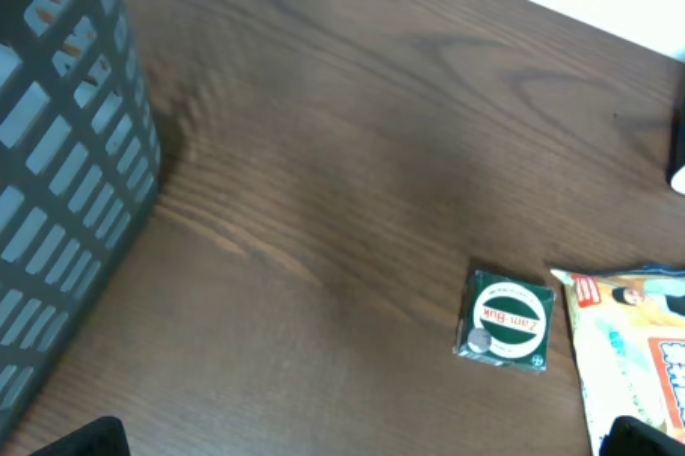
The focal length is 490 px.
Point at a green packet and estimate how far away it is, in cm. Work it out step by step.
Pixel: (506, 304)
Edge pixels: (460, 312), (548, 329)
Apparent size = sqrt((548 - 460)^2 + (329 - 312)^2) = 90 px
Physical size ≈ 6.4 cm
Depth = focal length * physical size / apparent size = 490 * 6.4 / 90 = 34.8 cm
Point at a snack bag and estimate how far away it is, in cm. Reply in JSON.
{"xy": [645, 311], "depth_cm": 34.1}
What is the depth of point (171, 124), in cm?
39.8
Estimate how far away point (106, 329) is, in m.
0.35
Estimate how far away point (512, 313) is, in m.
0.36
